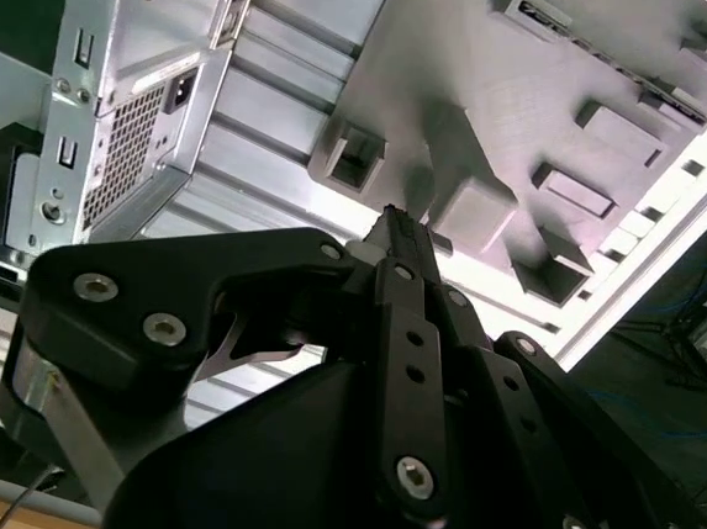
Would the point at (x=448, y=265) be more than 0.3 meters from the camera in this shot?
yes
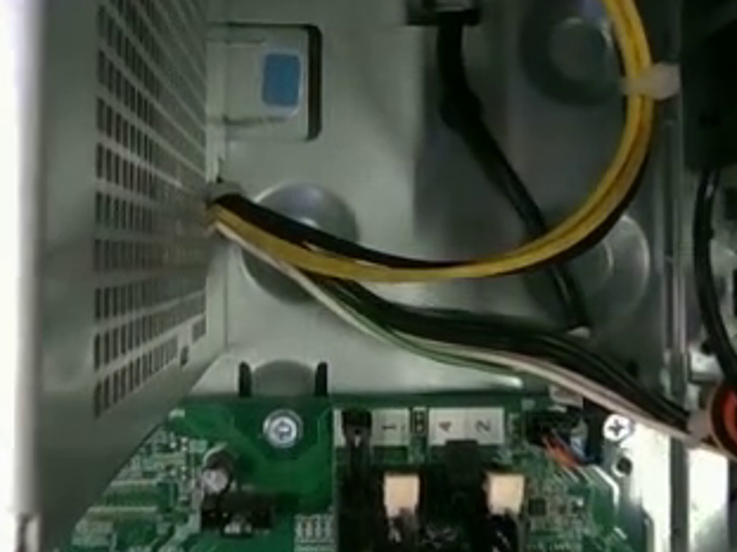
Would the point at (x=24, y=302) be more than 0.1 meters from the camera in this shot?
no
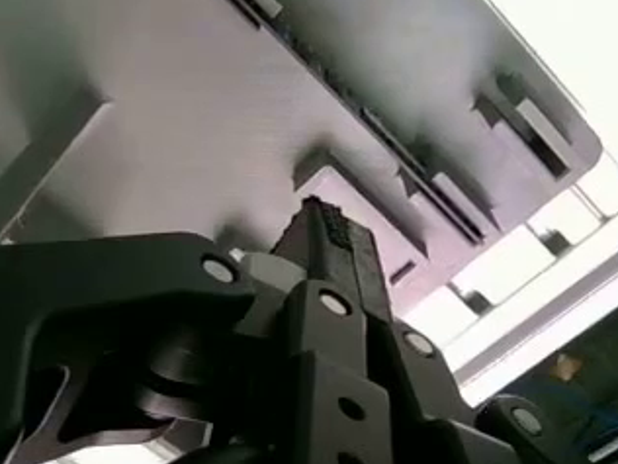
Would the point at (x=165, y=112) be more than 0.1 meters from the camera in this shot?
yes
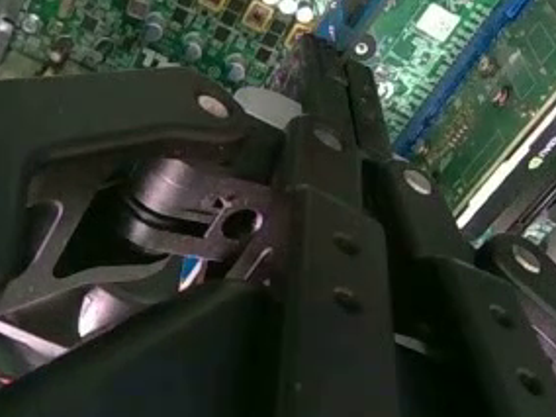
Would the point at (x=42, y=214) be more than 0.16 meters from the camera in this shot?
no
